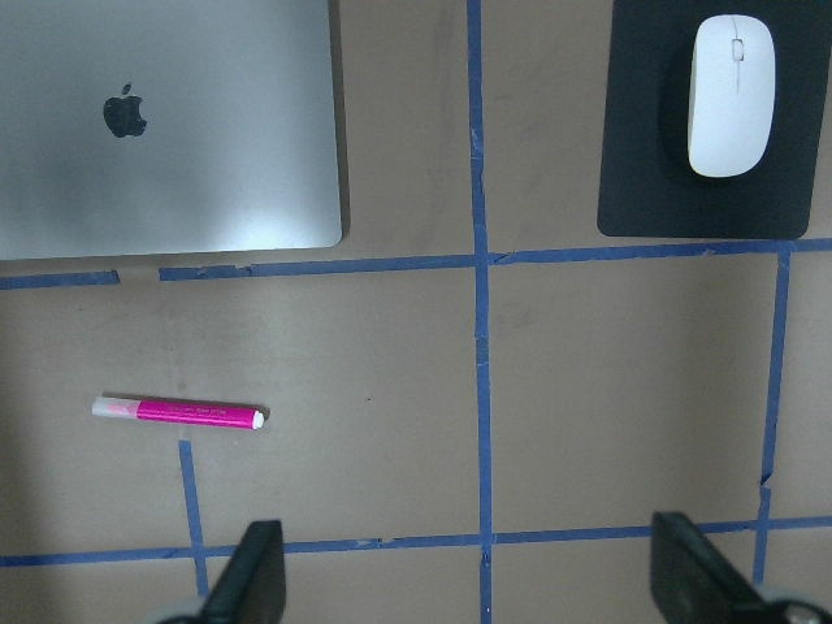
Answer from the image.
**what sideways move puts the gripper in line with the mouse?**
207 mm right

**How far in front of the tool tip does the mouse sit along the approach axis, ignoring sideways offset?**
286 mm

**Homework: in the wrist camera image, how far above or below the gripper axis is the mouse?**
200 mm up

